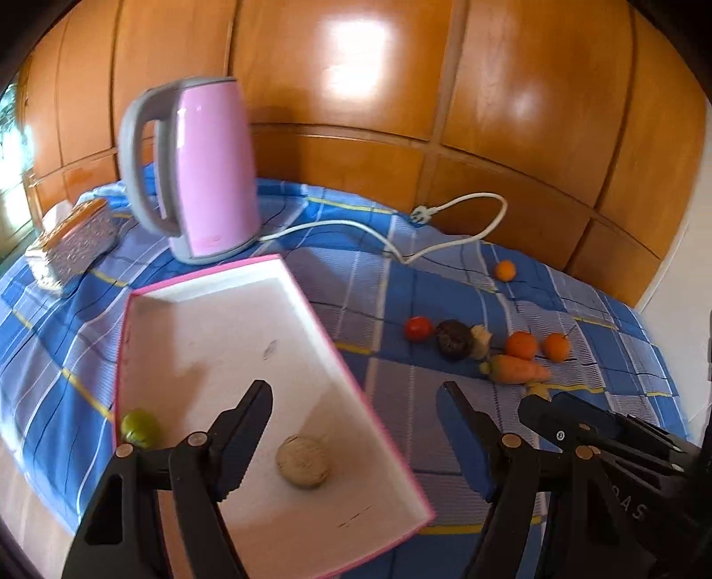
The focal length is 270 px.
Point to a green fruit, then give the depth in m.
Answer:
(140, 428), 0.134 m

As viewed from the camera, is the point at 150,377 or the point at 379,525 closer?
the point at 379,525

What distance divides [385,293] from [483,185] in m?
0.297

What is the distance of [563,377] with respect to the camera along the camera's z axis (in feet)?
0.867

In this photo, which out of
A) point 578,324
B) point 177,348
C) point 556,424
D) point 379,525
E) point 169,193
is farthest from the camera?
point 578,324

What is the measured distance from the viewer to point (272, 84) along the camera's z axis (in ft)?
1.100

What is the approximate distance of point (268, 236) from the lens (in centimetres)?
37.1

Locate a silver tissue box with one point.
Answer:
(71, 240)

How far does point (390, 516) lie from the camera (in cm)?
14.4

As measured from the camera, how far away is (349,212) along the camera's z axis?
46.3 centimetres

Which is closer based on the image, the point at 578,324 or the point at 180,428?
the point at 180,428

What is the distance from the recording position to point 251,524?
0.128 metres

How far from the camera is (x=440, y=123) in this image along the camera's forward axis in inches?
14.08

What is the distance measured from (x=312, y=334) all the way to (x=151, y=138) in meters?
0.605

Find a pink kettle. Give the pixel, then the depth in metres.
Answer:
(196, 169), 0.238 metres

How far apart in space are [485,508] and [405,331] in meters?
0.185

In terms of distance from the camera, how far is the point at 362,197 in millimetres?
463

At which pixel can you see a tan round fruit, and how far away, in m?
(303,461), 0.146 m

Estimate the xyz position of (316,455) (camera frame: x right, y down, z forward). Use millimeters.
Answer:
(-22, 89, 150)

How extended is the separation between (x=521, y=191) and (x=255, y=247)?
18.48 inches

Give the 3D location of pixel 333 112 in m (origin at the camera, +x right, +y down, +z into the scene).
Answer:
(-0.032, -0.329, 0.368)
